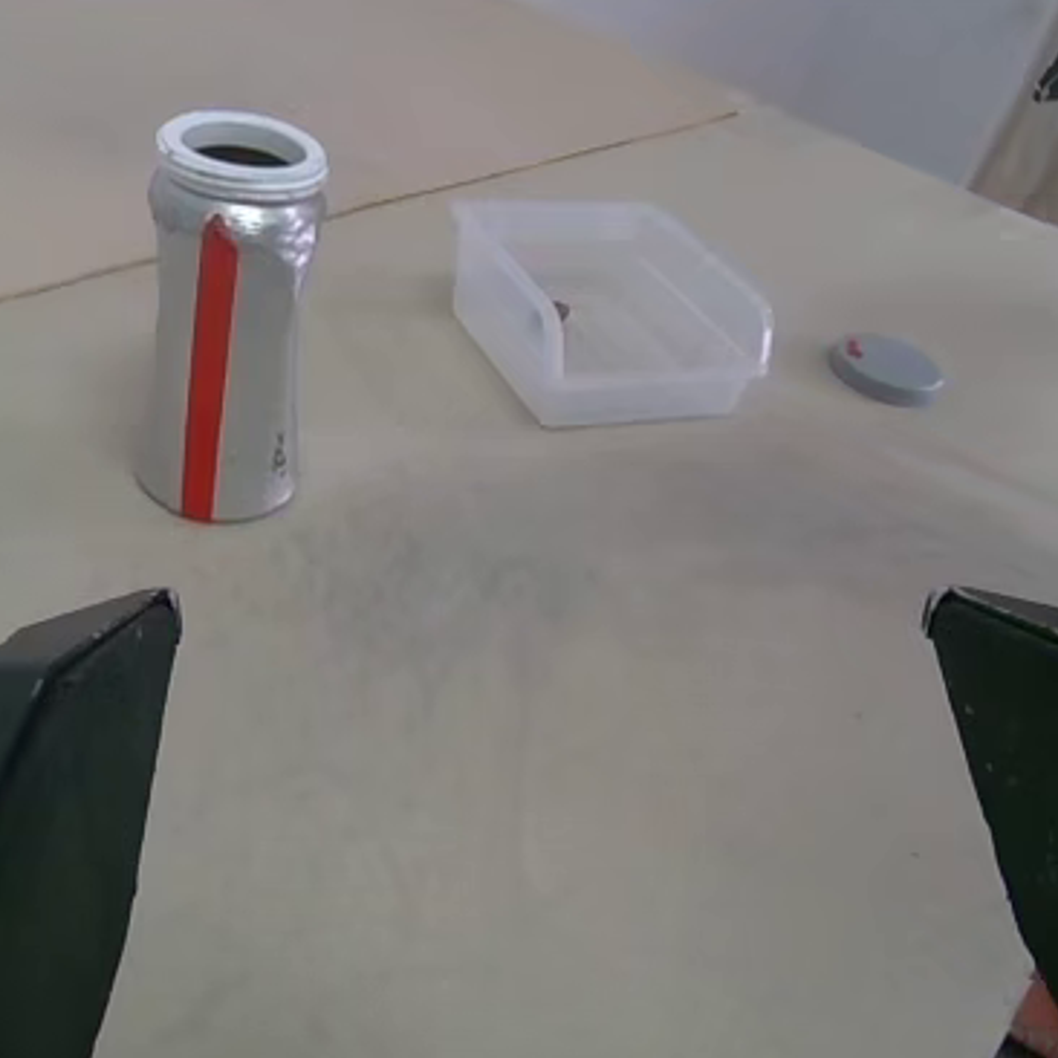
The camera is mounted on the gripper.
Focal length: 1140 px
[request] Turning the camera which way, left or right, would succeed in moving the jar toward the centre of the frame?
A: left
B: right
[reply] A
[request] If I flick the jar sideways toward whichever left-or-right border of the image is farthest, does it go left or right?
A: left
B: right
[reply] B
